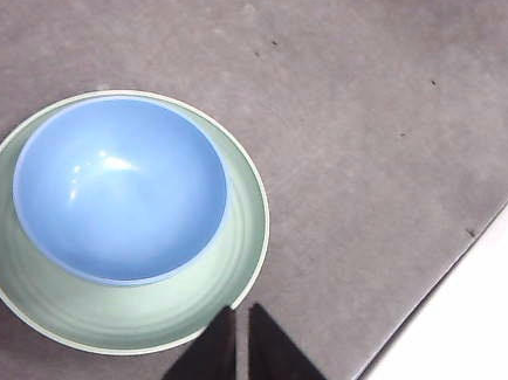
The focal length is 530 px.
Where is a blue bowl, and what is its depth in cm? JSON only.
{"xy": [121, 178], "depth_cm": 39.0}
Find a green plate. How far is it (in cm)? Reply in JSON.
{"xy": [84, 315], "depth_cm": 35.4}
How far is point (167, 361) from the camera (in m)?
0.36
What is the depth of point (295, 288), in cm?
40.2
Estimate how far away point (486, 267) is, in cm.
44.4
